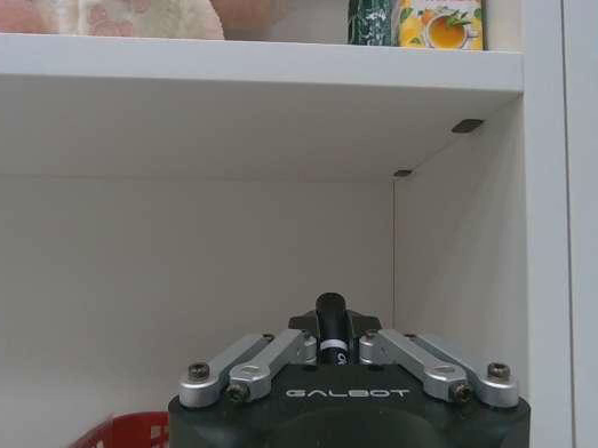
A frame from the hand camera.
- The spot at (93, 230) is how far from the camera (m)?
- 0.415m
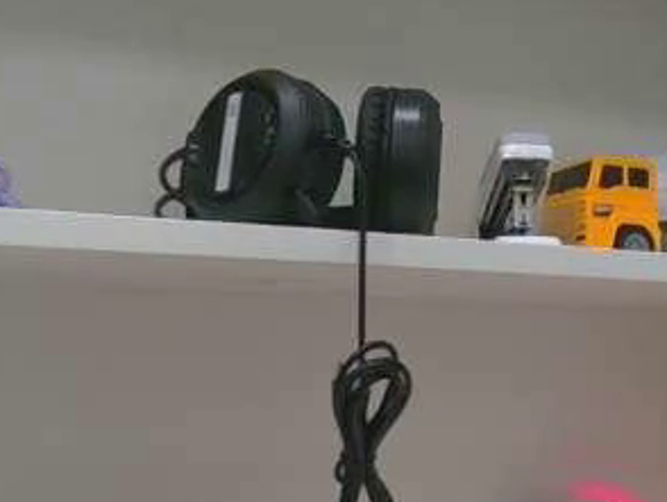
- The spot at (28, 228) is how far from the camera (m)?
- 0.427m
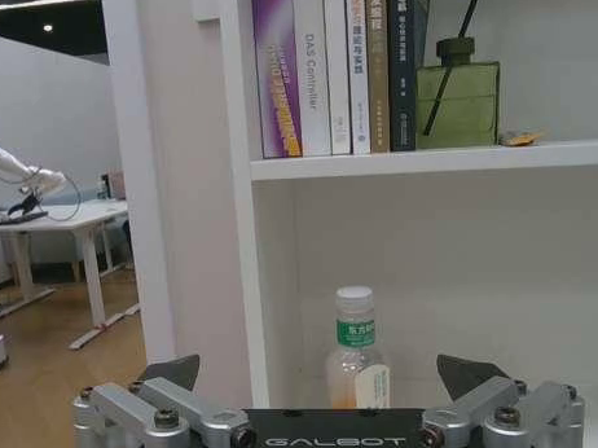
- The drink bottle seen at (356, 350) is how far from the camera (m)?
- 0.536m
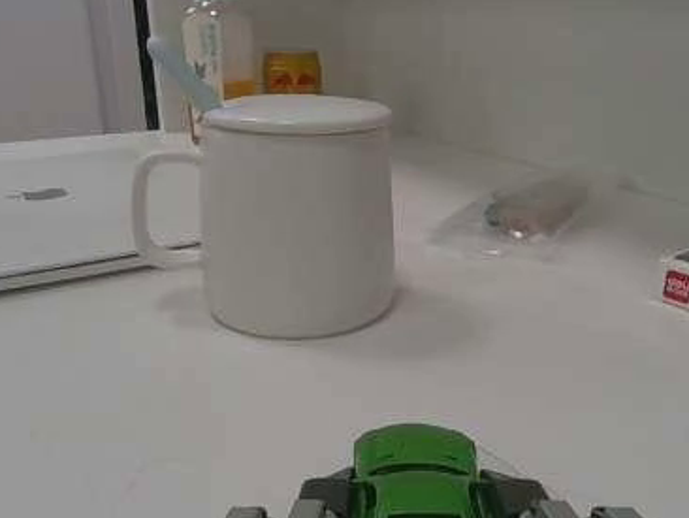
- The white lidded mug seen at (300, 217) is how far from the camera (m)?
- 0.318m
